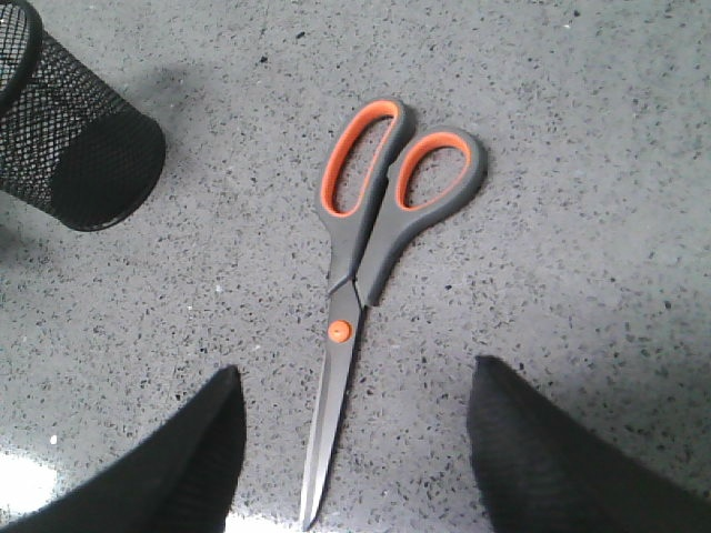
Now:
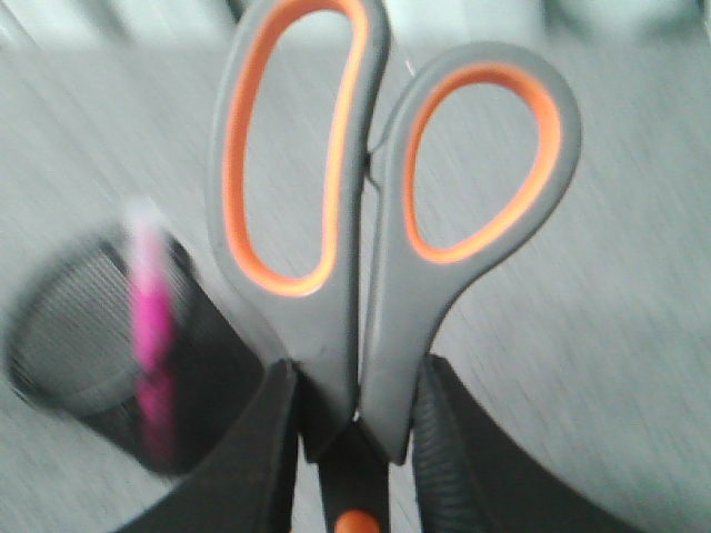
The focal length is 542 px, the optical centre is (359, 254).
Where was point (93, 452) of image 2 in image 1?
[27, 220]
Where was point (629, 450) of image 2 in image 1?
[469, 96]
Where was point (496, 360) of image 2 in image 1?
[358, 57]
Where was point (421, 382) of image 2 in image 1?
on the gripper
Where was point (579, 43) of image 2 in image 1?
out of view
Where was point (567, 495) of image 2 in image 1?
on the gripper
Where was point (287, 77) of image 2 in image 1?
out of view
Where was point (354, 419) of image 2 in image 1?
moved
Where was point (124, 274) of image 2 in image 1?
out of view
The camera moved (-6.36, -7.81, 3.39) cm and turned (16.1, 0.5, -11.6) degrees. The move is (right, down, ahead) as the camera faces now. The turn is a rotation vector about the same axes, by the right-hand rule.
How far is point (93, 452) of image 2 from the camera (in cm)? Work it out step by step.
Match in image 1: (27, 220)
Lens distortion: small
With the camera's turn undone = (27, 220) rotated by (-16.1, -0.5, 11.6) degrees = (17, 305)
Disparity in y = 305 - 452 = -147 px
Pixels from centre = 305 - 254 = 51 px
Depth = (focal length * move down - pixels from centre * move ahead) / disparity = (542 * (-7.81) - 51 * 3.39) / (-147) = (-4233.02 - 172.89) / (-147) = -4405.91 / (-147) = 30.0 cm
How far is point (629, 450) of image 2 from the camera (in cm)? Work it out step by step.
Match in image 1: (469, 96)
Lens distortion: small
With the camera's turn undone = (469, 96) rotated by (-16.1, -0.5, 11.6) degrees = (474, 275)
Disparity in y = 275 - 450 = -175 px
Pixels from centre = 275 - 254 = 21 px
Depth = (focal length * move down - pixels from centre * move ahead) / disparity = (542 * (-7.81) - 21 * 3.39) / (-175) = (-4233.02 - 71.19) / (-175) = -4304.21 / (-175) = 24.6 cm
